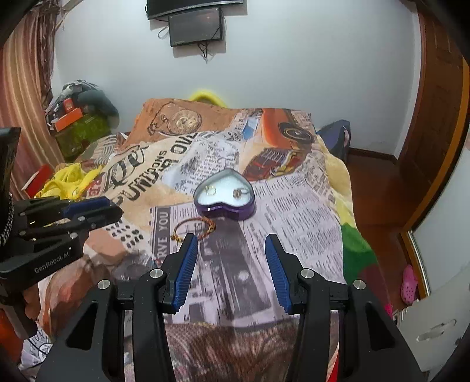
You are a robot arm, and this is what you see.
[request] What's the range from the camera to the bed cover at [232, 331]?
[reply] ~15.1 centimetres
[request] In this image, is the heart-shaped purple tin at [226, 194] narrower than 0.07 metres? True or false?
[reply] False
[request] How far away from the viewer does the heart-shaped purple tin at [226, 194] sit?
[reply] ~31.1 centimetres
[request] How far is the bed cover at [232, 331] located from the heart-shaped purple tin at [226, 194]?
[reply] ~21.4 centimetres
